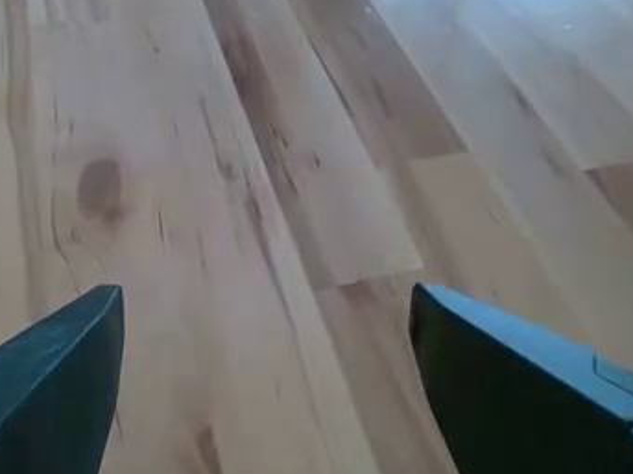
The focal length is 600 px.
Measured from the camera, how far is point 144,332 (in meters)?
0.189

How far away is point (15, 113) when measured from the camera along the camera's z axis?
23.1cm

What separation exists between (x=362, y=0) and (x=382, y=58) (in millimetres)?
47

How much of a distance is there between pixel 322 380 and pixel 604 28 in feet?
0.856

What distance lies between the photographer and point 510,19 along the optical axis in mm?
330

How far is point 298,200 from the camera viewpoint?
23.3 centimetres

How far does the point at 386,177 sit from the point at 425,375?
5.90 inches

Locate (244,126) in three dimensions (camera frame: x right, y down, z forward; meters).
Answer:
(-0.031, -0.047, 0.250)

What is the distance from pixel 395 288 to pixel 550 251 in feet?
0.212

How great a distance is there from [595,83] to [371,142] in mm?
125

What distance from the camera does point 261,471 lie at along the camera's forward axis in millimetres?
173

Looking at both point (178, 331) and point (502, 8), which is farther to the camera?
point (502, 8)

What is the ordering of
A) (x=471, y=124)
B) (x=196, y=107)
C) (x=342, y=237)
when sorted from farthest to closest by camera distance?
1. (x=471, y=124)
2. (x=196, y=107)
3. (x=342, y=237)

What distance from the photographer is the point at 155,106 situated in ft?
0.813

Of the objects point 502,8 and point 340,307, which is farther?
point 502,8

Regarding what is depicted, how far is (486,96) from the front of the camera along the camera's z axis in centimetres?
28.8

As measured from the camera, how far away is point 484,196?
25.1 cm

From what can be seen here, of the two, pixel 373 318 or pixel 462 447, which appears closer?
pixel 462 447

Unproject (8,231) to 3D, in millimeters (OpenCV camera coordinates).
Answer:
(-109, -2, 200)

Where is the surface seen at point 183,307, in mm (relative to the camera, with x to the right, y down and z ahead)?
(-44, 23, 197)

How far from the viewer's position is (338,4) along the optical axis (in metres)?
0.313

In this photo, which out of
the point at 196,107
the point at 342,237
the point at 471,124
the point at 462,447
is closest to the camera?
the point at 462,447
